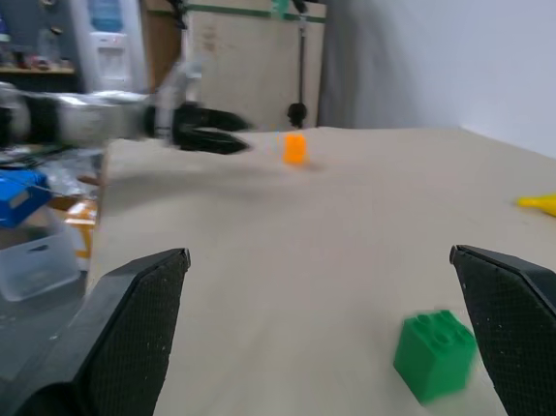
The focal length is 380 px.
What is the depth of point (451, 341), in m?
0.204
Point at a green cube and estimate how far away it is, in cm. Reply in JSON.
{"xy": [435, 353], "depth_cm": 20.0}
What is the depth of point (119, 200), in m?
0.437
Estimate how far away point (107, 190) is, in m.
0.463
